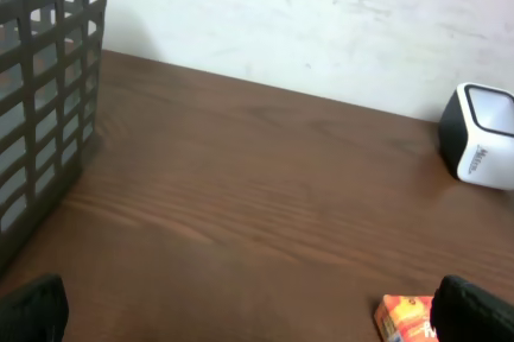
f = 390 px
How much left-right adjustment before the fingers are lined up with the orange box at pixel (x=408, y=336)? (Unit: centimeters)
Right: 10.4 cm

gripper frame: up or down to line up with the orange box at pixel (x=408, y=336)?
Down

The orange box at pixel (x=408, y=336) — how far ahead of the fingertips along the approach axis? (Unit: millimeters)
101 mm

